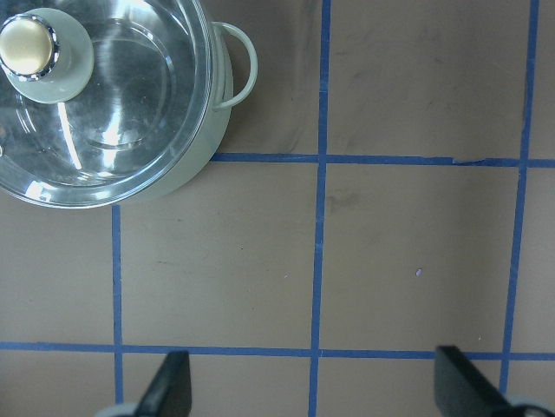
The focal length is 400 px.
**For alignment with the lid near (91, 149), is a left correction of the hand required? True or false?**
true

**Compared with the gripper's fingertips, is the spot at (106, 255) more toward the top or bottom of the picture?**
The spot at (106, 255) is closer to the top edge than the gripper's fingertips.

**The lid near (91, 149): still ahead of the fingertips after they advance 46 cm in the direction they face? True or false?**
false

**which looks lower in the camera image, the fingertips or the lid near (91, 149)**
In the camera image, the fingertips appear lower than the lid near (91, 149).

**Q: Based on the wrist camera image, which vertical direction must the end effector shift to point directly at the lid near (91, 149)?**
To face the lid near (91, 149) head-on, the arm should shift in its camera frame up.

